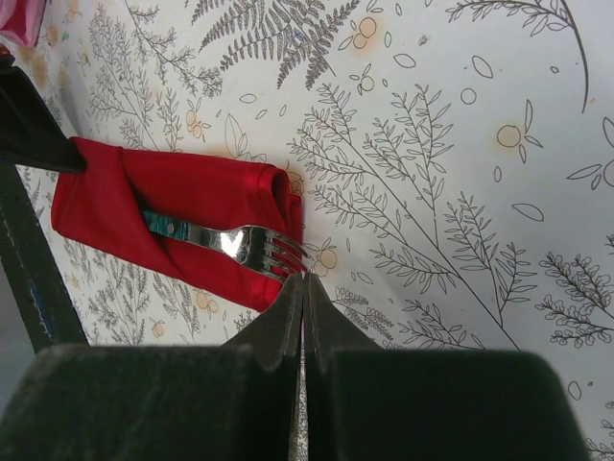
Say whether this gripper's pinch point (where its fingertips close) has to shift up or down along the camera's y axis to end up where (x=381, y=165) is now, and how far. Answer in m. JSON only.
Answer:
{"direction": "up", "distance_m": 0.051}

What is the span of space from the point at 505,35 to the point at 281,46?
4.17 inches

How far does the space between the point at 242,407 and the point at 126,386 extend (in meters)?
0.010

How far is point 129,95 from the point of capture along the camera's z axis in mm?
273

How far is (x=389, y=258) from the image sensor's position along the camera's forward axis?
0.175 m

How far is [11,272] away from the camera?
447 mm

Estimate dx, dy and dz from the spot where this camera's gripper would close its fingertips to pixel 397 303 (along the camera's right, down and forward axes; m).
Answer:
(0.043, 0.013, 0.026)

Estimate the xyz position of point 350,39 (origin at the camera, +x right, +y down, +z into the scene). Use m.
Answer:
(0.020, -0.090, 0.173)

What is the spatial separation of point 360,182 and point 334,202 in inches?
0.67

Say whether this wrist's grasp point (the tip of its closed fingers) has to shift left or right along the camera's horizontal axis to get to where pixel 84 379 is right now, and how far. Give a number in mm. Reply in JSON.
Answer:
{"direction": "left", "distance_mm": 18}

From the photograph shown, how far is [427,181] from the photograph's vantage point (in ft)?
0.529

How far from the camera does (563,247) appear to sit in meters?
0.136

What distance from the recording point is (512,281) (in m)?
0.147

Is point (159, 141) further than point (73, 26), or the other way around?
point (73, 26)

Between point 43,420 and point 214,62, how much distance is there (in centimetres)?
22.7

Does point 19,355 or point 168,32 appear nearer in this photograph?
point 168,32

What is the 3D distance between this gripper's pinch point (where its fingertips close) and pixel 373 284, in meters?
0.046

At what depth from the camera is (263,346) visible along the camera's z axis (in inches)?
3.11

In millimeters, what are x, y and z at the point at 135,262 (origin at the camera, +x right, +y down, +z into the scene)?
(-124, 20, 272)

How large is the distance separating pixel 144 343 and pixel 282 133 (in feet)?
0.687

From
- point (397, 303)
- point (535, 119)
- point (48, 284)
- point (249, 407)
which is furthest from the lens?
point (48, 284)

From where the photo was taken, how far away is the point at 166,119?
0.253 m

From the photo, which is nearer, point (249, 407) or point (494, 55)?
point (249, 407)

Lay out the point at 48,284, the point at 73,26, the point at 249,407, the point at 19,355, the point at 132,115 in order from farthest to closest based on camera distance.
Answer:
the point at 19,355
the point at 48,284
the point at 73,26
the point at 132,115
the point at 249,407

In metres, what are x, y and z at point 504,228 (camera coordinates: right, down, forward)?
(0.077, -0.003, 0.147)

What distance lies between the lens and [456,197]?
155 mm
